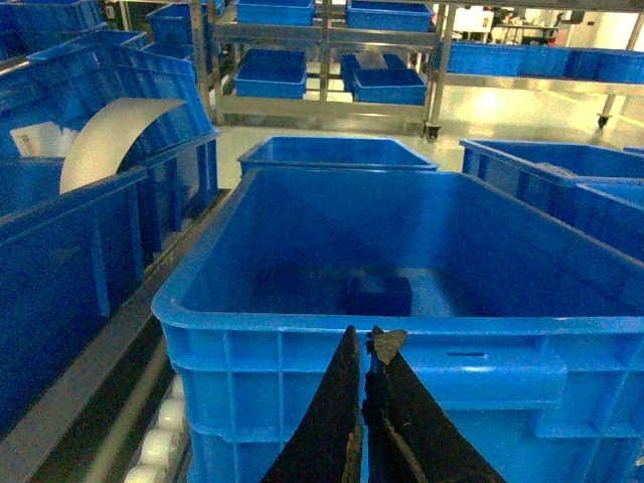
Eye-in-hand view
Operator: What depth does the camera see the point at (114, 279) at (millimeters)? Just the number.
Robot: 496
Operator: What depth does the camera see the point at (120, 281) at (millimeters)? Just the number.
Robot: 513
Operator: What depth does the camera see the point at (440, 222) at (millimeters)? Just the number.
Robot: 619
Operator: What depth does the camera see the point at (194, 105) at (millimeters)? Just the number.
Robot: 893
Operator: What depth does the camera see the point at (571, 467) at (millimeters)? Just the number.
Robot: 250
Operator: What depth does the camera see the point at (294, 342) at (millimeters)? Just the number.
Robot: 199
